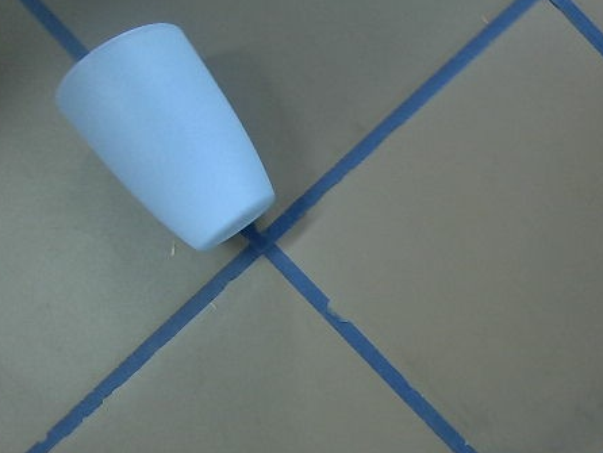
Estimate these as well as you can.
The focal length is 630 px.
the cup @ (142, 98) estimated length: 0.112 meters.
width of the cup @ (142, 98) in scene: 0.070 meters.
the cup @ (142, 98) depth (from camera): 0.316 meters.
